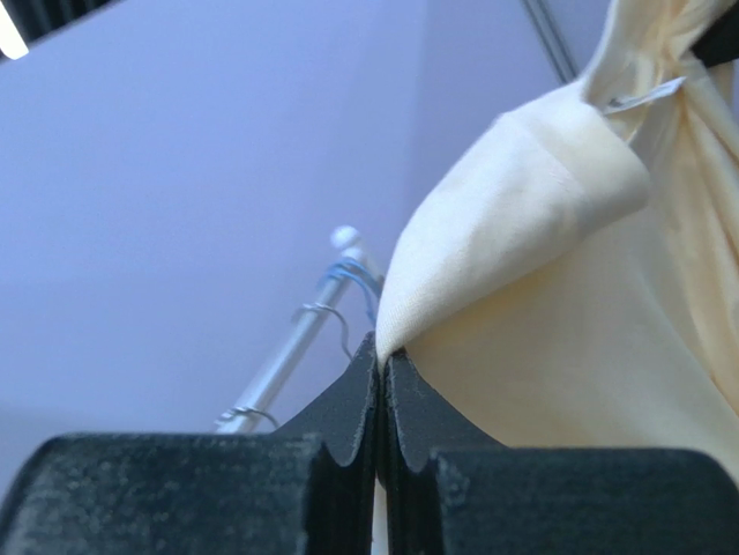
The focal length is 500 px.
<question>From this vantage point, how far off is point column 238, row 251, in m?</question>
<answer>0.722 meters</answer>
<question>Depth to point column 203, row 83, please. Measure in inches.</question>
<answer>27.6 inches</answer>
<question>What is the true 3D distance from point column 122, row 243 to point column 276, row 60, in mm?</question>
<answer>340 millimeters</answer>
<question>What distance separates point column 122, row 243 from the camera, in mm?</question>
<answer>665 millimeters</answer>
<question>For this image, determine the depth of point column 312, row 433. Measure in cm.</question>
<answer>7.8 centimeters</answer>
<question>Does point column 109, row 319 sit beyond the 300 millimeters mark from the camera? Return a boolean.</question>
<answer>true</answer>
